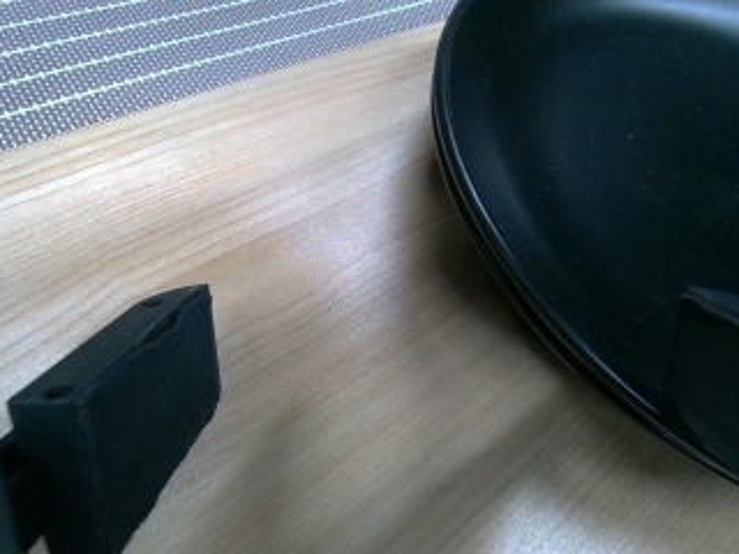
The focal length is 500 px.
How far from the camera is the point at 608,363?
0.109 metres

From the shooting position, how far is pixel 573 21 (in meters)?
0.176

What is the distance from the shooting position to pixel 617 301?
12.5 centimetres

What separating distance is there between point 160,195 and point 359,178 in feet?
0.190

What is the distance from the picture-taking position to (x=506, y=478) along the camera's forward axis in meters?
0.119

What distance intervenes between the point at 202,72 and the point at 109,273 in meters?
0.079

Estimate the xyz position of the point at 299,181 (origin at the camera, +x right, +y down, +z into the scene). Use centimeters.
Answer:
(-2.1, -2.9, 15.4)

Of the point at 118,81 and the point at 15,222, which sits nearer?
the point at 15,222

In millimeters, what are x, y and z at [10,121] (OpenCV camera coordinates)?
(-103, -45, 148)

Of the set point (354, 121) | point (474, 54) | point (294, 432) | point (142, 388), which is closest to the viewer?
point (142, 388)

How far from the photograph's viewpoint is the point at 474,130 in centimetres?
13.5

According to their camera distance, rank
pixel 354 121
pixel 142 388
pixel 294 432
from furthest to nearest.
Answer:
pixel 354 121
pixel 294 432
pixel 142 388

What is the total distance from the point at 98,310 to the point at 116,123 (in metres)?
0.063

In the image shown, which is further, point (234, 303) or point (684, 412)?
point (234, 303)

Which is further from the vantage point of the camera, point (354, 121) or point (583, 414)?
point (354, 121)

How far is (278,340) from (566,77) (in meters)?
0.131

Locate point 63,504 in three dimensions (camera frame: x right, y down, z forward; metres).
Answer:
(-0.036, 0.027, 0.060)

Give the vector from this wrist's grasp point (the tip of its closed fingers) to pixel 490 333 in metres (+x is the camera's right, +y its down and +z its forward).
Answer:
(0.019, 0.008, 0.025)

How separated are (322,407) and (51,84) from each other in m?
0.130

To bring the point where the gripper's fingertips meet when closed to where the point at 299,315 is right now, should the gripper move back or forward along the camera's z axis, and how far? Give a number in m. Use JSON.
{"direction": "forward", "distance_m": 0.019}

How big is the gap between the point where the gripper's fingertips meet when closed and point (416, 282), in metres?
0.030

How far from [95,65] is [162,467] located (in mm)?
143

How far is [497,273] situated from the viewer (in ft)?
0.396

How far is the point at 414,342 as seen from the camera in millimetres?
133

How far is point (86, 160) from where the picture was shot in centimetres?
14.6

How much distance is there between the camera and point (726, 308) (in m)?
0.076

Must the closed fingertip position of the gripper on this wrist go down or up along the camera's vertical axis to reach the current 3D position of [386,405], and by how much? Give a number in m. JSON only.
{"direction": "down", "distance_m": 0.024}
